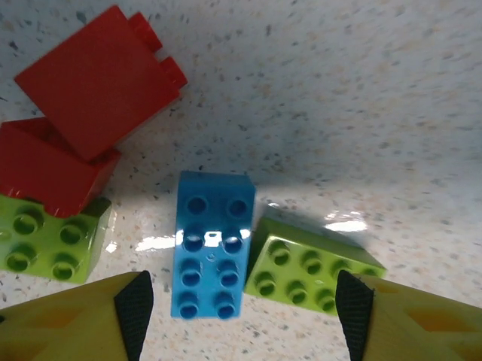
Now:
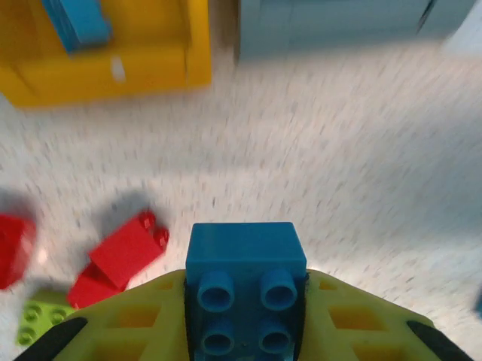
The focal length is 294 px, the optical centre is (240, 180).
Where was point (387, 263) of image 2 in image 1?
out of view
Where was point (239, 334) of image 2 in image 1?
moved
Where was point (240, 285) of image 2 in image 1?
moved
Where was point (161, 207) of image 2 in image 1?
[172, 29]
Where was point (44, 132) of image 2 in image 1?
out of view
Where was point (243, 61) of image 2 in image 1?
out of view
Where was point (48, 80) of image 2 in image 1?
out of view
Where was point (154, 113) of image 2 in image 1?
out of view
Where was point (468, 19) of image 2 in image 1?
out of view
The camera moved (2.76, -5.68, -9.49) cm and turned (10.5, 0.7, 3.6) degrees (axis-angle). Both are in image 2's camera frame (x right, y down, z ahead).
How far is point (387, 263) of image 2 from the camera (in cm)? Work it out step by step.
Same point in image 1: out of view, so can't triangulate
Depth ≈ 25.4 cm
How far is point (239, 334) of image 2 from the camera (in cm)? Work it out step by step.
Same point in image 1: it moved, so can't triangulate
Depth ≈ 8.3 cm
